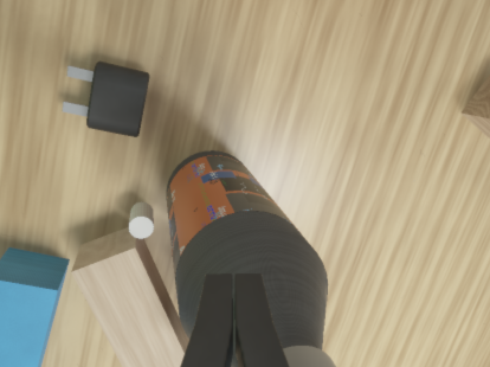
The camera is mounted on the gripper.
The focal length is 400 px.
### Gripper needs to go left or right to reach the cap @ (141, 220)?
left

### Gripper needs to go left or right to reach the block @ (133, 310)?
left

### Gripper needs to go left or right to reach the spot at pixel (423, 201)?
right

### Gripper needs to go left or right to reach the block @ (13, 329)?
left

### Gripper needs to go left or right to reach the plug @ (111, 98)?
left

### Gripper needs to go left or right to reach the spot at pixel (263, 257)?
right

